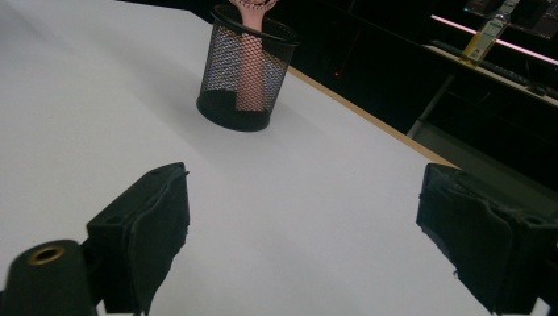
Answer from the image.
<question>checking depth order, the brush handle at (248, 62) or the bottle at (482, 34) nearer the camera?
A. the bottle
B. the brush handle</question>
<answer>B.</answer>
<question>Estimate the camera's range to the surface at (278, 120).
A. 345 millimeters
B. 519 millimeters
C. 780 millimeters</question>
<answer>A.</answer>
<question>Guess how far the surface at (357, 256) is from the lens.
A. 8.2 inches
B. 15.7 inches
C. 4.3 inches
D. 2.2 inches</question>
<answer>A.</answer>
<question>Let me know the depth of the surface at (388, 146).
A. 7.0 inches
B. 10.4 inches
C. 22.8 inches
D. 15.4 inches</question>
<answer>D.</answer>
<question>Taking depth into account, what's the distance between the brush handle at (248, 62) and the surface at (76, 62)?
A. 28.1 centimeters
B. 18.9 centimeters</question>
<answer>B.</answer>
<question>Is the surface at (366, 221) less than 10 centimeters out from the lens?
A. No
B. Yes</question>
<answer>A.</answer>
